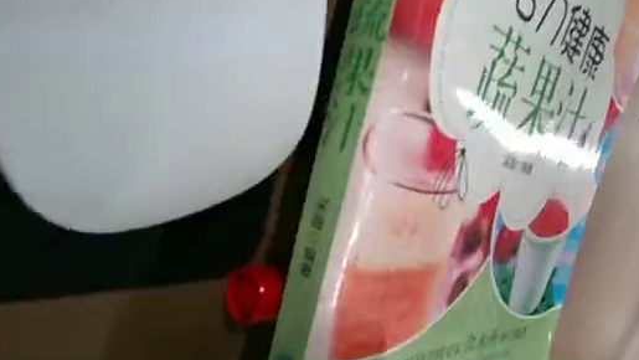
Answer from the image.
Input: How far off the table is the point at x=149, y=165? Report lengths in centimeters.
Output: 1.9 centimetres
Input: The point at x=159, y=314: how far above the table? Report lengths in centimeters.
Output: 0.0 centimetres
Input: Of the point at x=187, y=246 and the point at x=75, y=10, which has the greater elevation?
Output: The point at x=75, y=10
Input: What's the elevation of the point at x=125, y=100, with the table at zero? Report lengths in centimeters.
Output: 2.1 centimetres
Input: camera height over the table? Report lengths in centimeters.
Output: 9.9 centimetres
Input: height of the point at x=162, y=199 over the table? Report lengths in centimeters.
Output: 1.6 centimetres
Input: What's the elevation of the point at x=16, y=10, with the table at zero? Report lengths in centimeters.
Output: 2.3 centimetres
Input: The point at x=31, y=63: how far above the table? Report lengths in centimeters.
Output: 2.2 centimetres
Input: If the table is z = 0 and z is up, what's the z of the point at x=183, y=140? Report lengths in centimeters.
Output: 1.9 centimetres
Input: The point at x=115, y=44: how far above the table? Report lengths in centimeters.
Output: 2.2 centimetres
